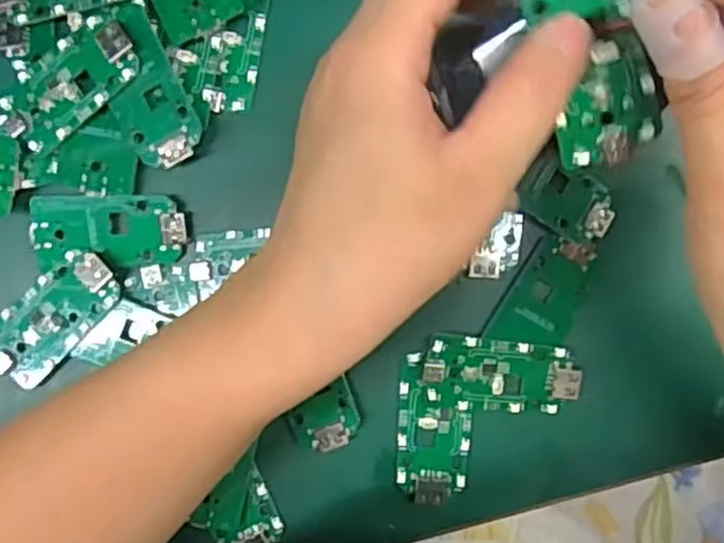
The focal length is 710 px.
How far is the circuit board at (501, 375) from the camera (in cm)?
29.4
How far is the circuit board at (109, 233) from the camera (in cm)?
29.4
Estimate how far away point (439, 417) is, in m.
0.295
